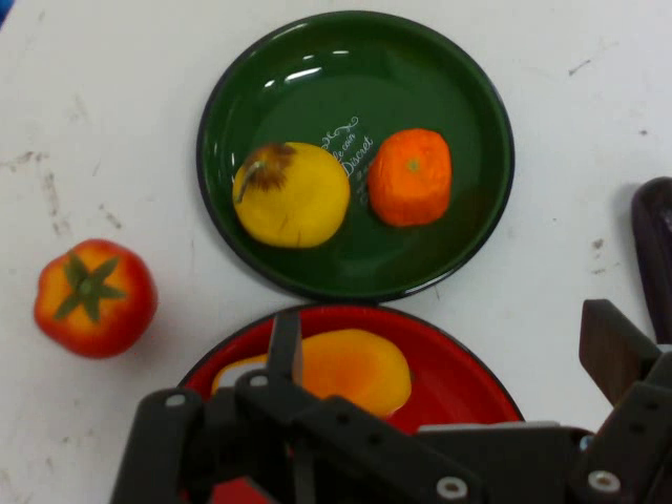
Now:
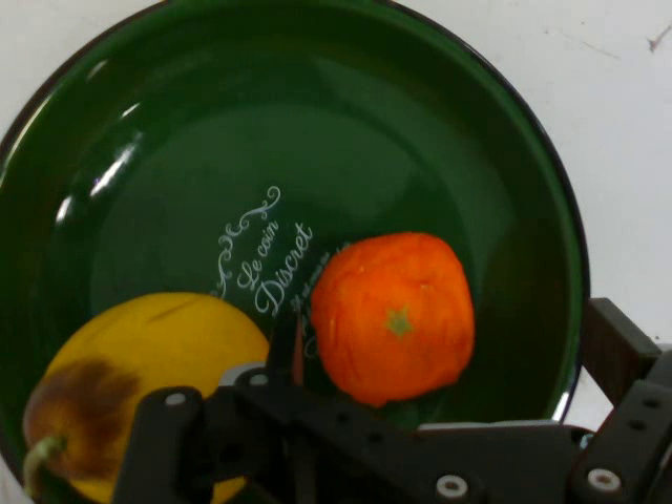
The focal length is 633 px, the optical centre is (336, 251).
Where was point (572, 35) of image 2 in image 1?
[526, 63]
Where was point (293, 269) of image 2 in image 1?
[359, 158]
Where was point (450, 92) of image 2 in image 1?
[455, 76]
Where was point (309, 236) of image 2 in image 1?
[370, 143]
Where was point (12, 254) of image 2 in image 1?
[222, 123]
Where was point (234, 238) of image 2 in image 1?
[330, 139]
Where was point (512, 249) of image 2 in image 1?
[478, 158]
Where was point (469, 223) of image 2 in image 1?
[457, 145]
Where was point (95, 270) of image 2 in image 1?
[256, 144]
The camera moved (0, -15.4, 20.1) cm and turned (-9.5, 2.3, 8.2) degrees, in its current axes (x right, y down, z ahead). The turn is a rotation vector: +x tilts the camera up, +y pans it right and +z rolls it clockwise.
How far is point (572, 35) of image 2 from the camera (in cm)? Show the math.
In image 1: (526, 63)
Lens distortion: small
With the camera's turn undone = (526, 63) rotated by (9.5, -2.3, -8.2) degrees = (473, -81)
Shift in y = -81 - 35 = -116 px
Pixels from centre = -81 - 251 = -332 px
Depth = (focal length × move down - pixels from centre × move ahead) / shift = (633 × (-15.4) - (-332) × 20.1) / (-116) = (-9748.2 - (-6673.2)) / (-116) = -3075 / (-116) = 26.5 cm
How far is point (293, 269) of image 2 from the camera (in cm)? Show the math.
In image 1: (359, 158)
Lens distortion: small
With the camera's turn undone = (359, 158) rotated by (9.5, -2.3, -8.2) degrees = (312, 47)
Shift in y = 47 - 269 = -222 px
Pixels from centre = 47 - 251 = -204 px
Depth = (focal length × move down - pixels from centre × move ahead) / shift = (633 × (-15.4) - (-204) × 20.1) / (-222) = (-9748.2 - (-4100.4)) / (-222) = -5647.8 / (-222) = 25.4 cm
